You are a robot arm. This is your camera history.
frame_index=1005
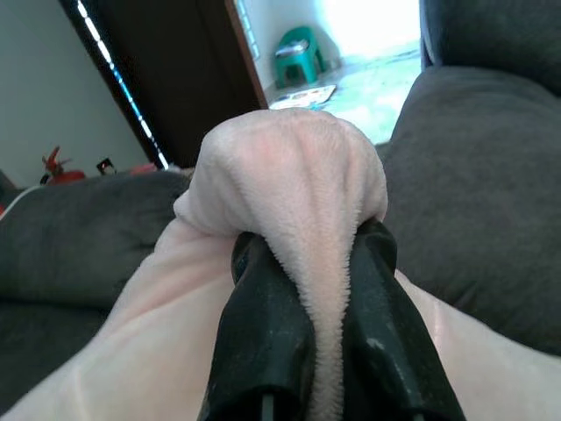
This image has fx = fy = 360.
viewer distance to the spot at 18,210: 80 cm
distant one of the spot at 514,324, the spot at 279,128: the spot at 514,324
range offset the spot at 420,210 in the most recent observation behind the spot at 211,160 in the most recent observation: 27 cm
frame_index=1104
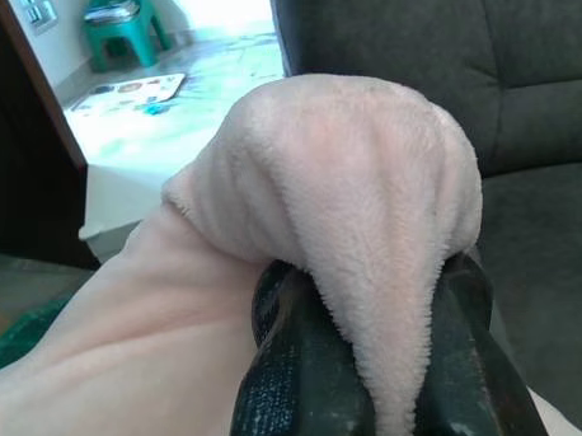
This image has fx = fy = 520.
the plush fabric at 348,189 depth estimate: 7 cm
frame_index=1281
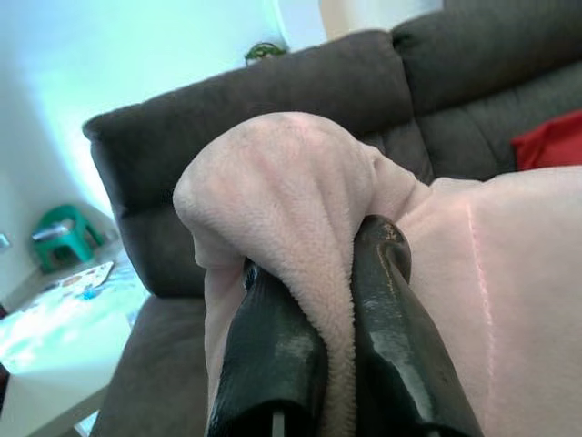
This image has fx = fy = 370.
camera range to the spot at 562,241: 9 cm
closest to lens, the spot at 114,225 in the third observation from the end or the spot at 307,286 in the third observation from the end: the spot at 307,286 in the third observation from the end
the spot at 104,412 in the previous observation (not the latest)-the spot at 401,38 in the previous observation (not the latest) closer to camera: the spot at 104,412 in the previous observation (not the latest)
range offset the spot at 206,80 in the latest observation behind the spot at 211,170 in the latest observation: 69 cm
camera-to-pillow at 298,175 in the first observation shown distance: 7 cm
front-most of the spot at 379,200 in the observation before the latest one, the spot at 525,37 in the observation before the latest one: the spot at 379,200 in the observation before the latest one
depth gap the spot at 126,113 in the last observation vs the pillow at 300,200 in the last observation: 68 cm
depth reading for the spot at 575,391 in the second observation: 45 cm
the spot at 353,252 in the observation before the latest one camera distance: 6 cm
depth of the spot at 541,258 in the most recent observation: 9 cm
